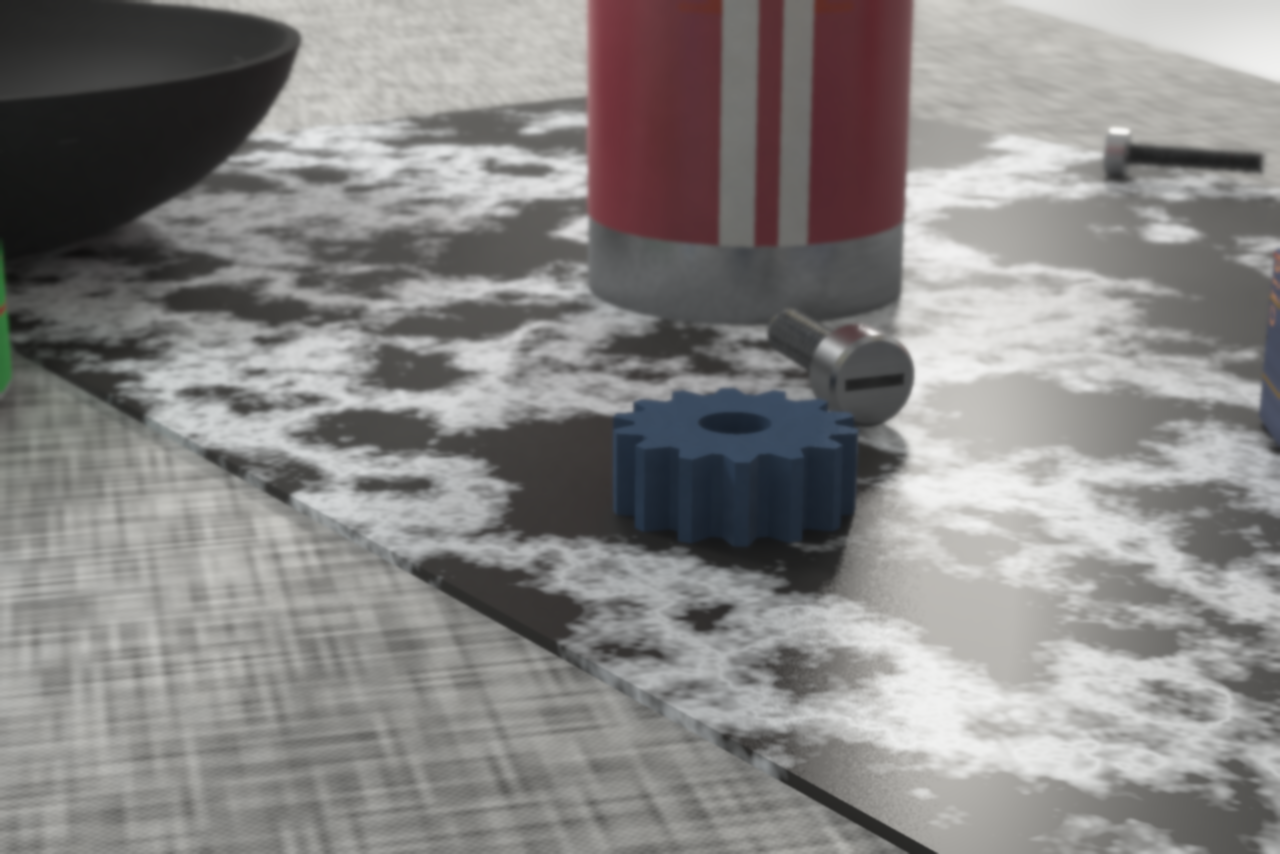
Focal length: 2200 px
- distance from camera to the gear at (734, 465): 295 mm
- est. distance the bolt at (847, 365) to the gear at (734, 465): 54 mm
- camera depth of the bolt at (847, 365): 344 mm
